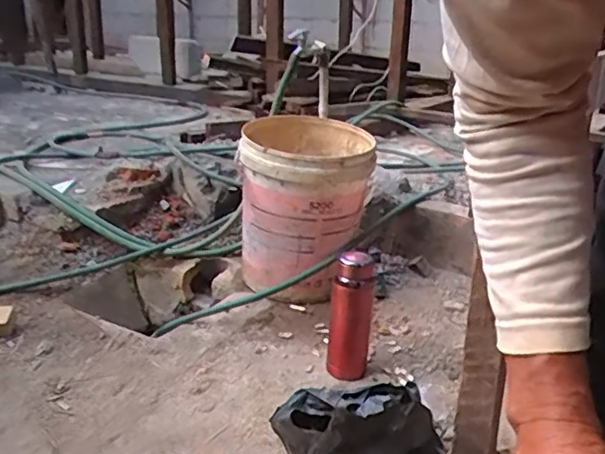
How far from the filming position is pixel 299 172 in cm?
126.1

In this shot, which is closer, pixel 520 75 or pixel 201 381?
pixel 520 75

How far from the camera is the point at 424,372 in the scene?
1.167m

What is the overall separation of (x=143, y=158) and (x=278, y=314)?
0.791 metres

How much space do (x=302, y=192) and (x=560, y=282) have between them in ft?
2.950

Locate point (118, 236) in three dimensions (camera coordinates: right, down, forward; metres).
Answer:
(-0.492, 0.026, 1.612)

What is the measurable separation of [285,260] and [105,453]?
55.7cm

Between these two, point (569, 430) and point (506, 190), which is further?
point (506, 190)

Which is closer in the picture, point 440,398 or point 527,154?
point 527,154

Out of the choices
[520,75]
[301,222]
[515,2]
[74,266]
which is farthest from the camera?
[74,266]

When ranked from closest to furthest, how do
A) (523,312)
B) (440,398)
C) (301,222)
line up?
(523,312) < (440,398) < (301,222)

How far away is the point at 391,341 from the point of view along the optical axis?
126.2 cm

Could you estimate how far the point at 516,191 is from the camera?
41.1 centimetres

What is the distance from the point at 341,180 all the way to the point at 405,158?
828 mm

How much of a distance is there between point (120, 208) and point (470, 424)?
1.170m

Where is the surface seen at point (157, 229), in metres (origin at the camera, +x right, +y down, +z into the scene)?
(-0.405, 0.006, 1.684)

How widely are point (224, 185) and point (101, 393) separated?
0.887 metres

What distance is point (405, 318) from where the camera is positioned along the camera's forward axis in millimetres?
1350

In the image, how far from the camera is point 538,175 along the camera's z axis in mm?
410

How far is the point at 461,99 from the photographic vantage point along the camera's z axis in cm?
42.2

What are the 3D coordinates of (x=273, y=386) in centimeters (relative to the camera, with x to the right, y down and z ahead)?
(-5.3, 29.3, 110.6)

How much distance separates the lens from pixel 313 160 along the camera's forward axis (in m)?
1.256

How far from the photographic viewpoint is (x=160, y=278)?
5.021 ft
